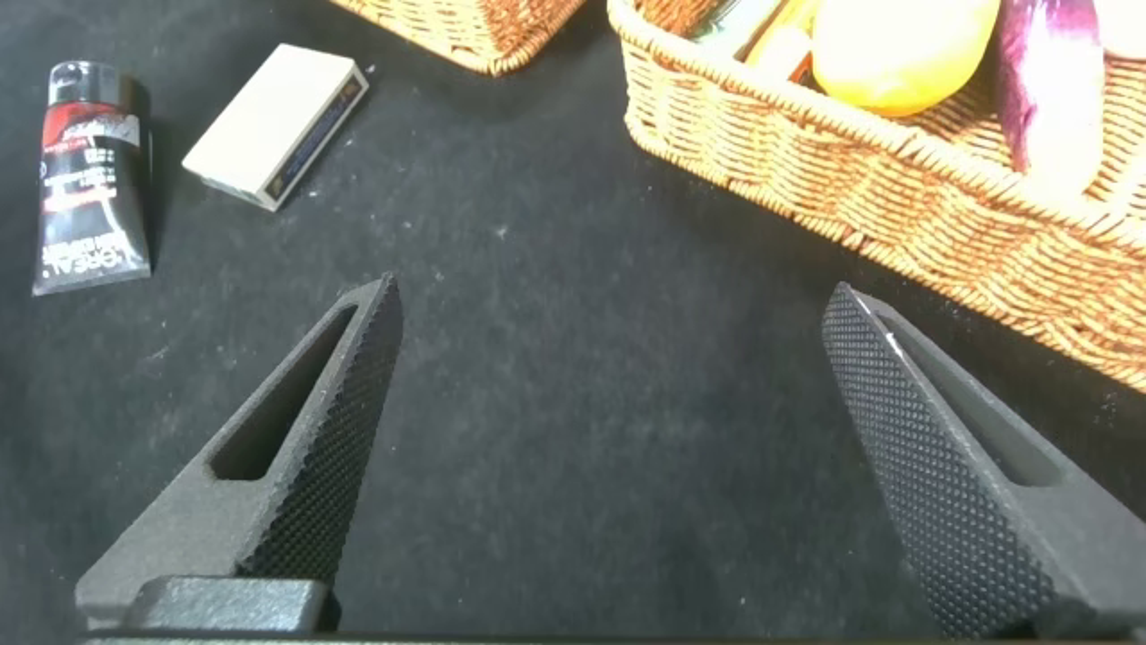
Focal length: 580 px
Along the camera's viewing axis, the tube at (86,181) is 31.4 cm out.
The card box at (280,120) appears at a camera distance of 31.5 cm.
